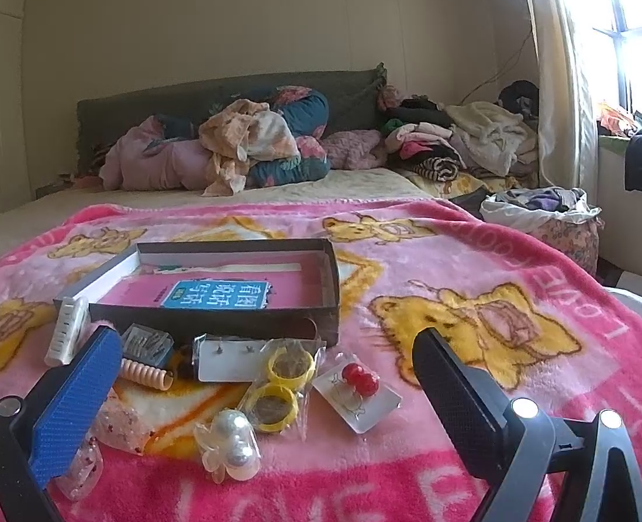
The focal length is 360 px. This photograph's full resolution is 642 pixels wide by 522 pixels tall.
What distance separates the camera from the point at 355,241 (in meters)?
0.612

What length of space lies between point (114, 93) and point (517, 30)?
9.429ft

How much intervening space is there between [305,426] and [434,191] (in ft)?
5.115

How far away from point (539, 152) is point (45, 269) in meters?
2.010

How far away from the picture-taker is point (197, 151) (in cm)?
136.9

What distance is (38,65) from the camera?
1.958 metres

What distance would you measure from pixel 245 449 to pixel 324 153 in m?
1.325

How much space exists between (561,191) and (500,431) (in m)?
1.660

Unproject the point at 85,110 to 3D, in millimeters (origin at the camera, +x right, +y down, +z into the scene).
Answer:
(-1668, -1066, 1998)

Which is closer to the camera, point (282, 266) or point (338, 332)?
point (338, 332)

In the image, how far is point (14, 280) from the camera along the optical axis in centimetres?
43.2

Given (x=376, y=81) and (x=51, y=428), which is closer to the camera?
(x=51, y=428)

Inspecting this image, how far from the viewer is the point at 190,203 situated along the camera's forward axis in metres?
1.140

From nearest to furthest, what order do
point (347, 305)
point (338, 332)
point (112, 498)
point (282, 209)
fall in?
point (112, 498)
point (338, 332)
point (347, 305)
point (282, 209)

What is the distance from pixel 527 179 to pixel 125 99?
253.8 centimetres

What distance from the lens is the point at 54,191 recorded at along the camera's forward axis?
6.925 feet

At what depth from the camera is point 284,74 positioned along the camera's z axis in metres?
2.157

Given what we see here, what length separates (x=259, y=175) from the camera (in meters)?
1.361

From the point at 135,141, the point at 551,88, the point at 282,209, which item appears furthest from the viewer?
the point at 135,141

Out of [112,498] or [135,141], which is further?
[135,141]

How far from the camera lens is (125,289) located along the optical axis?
1.391 feet

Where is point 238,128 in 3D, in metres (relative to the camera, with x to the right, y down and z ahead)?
(-0.317, -0.523, 1.323)

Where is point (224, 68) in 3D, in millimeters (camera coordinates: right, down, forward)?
(-637, -1332, 2170)
